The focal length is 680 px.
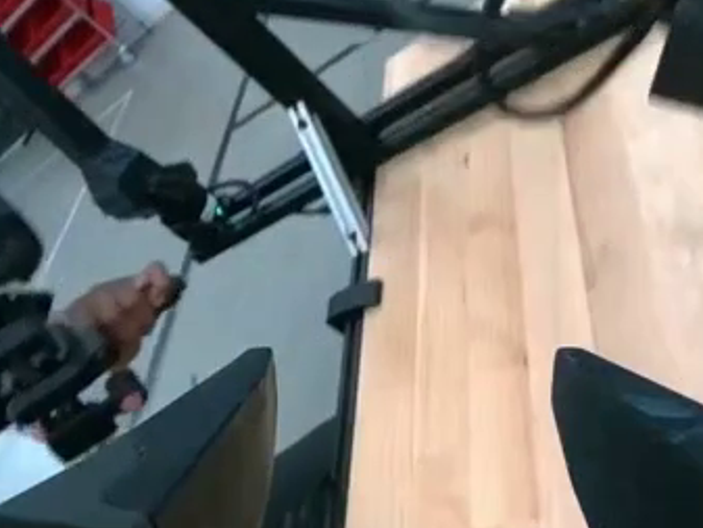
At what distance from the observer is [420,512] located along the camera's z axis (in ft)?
1.453

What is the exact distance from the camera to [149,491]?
0.204 feet

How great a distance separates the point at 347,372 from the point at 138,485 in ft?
1.670

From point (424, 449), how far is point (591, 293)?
0.155 m

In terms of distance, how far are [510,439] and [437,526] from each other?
0.072m

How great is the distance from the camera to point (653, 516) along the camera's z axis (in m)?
0.076

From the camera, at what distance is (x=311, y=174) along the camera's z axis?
0.767 m

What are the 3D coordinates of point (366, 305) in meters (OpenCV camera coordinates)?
(0.013, 0.036, 0.587)

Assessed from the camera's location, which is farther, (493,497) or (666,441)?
(493,497)

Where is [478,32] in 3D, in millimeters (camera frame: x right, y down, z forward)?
(110, -199, 577)

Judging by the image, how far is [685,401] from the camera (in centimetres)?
8.3

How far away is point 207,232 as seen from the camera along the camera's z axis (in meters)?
0.833

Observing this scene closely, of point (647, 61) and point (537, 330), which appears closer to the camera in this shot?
point (537, 330)

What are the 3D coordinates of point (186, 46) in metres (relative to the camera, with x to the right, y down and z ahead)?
(-1.158, -1.527, 4.755)

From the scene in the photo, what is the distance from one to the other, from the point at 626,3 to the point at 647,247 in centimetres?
23.2

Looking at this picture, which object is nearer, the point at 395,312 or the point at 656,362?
the point at 656,362

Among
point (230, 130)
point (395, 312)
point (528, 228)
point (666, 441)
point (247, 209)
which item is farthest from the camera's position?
point (230, 130)

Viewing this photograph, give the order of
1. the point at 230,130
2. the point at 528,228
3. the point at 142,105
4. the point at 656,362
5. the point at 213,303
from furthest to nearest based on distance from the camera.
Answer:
the point at 142,105 > the point at 230,130 > the point at 213,303 > the point at 528,228 > the point at 656,362

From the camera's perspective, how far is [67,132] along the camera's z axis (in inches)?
25.80

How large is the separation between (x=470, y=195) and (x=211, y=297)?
6.843 feet

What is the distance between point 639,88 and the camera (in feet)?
1.674

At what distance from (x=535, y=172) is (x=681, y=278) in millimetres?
167

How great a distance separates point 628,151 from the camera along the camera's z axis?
486 mm
